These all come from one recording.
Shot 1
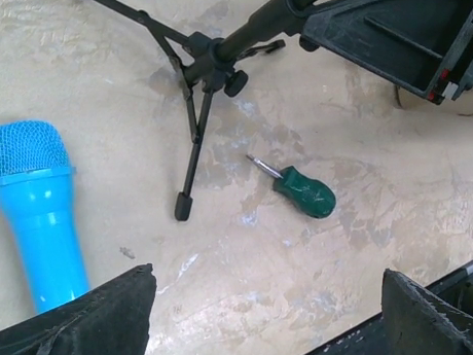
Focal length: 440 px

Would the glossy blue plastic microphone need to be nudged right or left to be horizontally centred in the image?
right
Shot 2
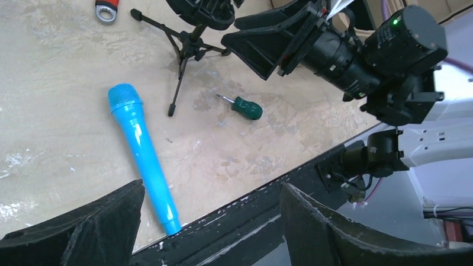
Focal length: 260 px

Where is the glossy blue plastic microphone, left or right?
left
